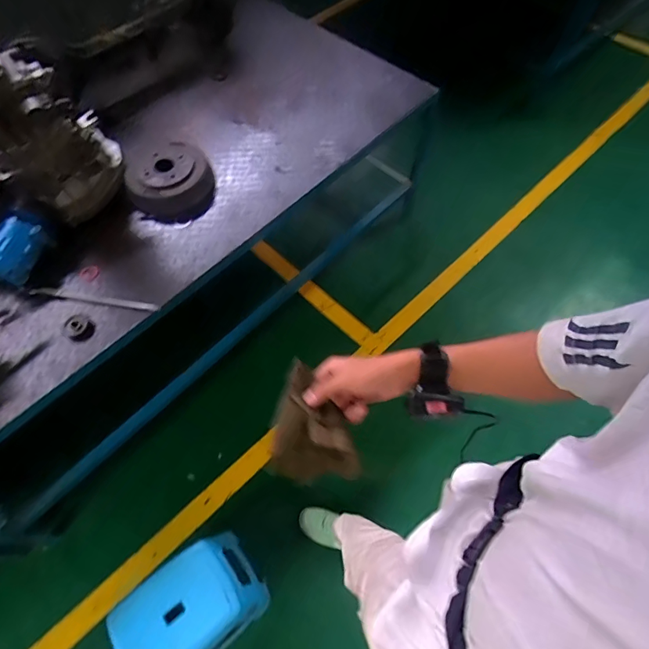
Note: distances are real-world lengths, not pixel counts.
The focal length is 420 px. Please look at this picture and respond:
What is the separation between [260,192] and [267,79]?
21.19 inches

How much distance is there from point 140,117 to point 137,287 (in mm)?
551

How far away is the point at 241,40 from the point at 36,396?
1308 mm

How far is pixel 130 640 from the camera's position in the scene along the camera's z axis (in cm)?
105.1

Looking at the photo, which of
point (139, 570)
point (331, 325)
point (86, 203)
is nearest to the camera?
point (86, 203)

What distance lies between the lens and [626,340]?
1.217 feet

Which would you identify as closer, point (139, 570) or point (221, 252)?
point (221, 252)

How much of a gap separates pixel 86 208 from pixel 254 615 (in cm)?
127.4

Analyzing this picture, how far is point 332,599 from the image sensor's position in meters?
1.381

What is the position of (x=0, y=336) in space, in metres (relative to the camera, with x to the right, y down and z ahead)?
(-0.780, 0.029, 1.019)

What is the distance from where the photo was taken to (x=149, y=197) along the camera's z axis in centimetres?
120.1

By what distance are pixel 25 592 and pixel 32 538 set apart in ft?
1.283

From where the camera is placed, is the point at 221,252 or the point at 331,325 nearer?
the point at 221,252

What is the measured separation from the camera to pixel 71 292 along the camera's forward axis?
1083mm

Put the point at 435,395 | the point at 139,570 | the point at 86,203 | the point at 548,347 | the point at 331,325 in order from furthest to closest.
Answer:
the point at 331,325 > the point at 139,570 > the point at 86,203 > the point at 435,395 > the point at 548,347

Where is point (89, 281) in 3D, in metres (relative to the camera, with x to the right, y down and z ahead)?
(-0.604, -0.111, 1.090)

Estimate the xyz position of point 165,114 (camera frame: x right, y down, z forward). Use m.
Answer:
(-0.508, -0.673, 1.355)

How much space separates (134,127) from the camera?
4.443 ft

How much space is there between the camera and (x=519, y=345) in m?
0.528

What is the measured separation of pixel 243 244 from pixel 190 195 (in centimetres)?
21.2

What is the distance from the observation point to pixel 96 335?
3.402ft

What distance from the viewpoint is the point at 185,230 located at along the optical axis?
1187 millimetres

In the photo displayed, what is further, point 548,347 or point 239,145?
point 239,145
